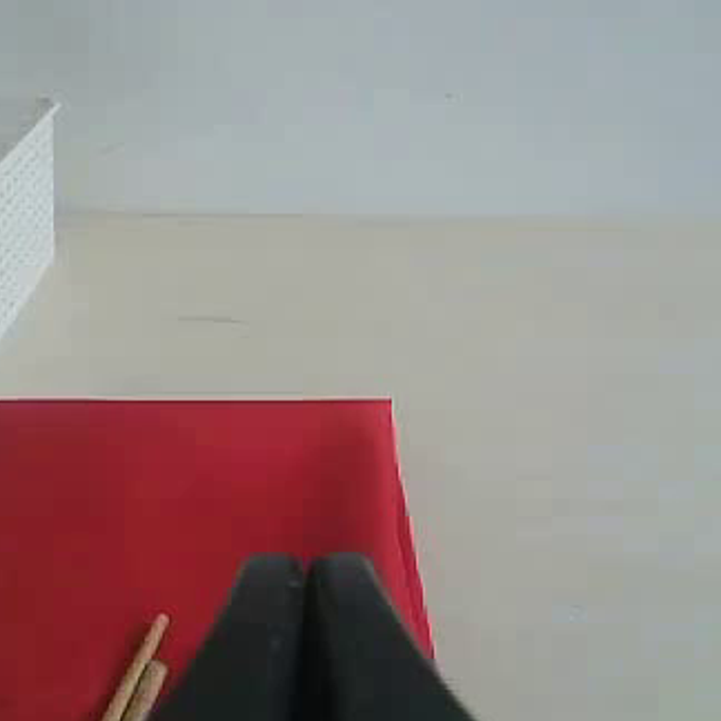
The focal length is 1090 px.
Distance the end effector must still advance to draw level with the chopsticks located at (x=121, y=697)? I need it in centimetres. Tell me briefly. 18.7 cm.
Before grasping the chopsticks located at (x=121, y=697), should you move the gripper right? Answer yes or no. No.
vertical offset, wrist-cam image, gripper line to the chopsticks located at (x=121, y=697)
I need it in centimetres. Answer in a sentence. The chopsticks located at (x=121, y=697) are 15.8 cm down.
